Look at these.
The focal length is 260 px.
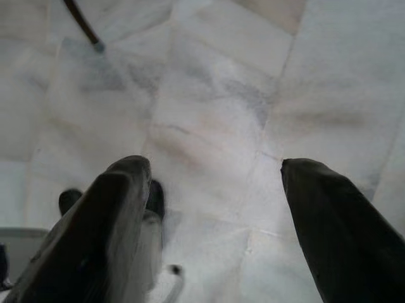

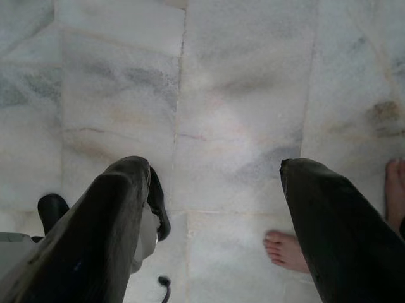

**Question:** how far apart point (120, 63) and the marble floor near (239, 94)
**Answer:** 0.297 m.

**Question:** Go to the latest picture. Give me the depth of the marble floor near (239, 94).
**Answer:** 0.622 m.

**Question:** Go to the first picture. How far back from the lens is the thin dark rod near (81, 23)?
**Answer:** 0.536 m.

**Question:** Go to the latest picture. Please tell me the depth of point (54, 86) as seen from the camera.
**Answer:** 0.607 m.

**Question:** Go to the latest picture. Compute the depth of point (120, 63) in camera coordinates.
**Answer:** 0.608 m.

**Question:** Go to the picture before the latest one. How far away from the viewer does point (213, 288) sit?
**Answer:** 0.644 m.

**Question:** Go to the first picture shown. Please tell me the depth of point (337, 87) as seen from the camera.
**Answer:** 0.631 m.

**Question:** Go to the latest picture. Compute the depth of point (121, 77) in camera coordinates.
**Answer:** 0.610 m.

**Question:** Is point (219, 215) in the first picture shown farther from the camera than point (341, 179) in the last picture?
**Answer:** Yep.

